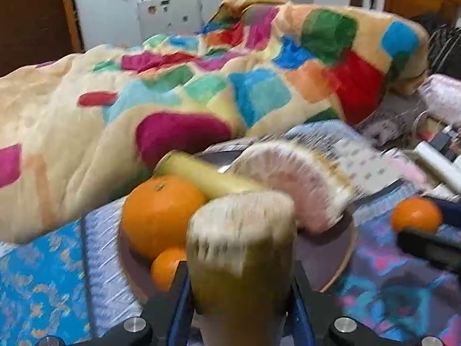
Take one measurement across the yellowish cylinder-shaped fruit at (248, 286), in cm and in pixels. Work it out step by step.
Actual size ~ 3.4 cm
Opposite edges: (191, 282), (289, 289)
Size in the image = sqrt((289 - 191)**2 + (289 - 282)**2) = 98 px
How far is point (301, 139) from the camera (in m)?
0.329
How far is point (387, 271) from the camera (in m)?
0.210
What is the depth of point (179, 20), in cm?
141.1
